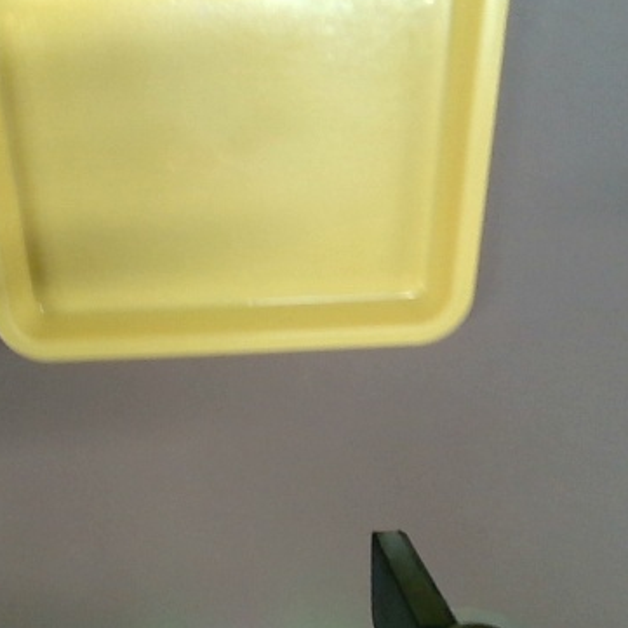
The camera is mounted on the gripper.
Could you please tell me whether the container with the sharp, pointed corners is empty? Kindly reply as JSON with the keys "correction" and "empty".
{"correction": "The container's visible corners are rounded, not sharp and pointed.", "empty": "The part in view looks empty, but some of it is outside the photo."}

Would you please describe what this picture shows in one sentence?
A shallow yellow tray, partly out of view, rests on a plain greyish surface, with a dark gripper finger poking in at the bottom edge.

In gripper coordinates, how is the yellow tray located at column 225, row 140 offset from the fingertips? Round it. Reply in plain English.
My fingers reach the yellow tray located at column 225, row 140 once I move 2 cm right, 13 cm up and 29 cm forward.

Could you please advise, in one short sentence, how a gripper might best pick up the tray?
Please grip it gently by its raised rim and keep it level while lifting.

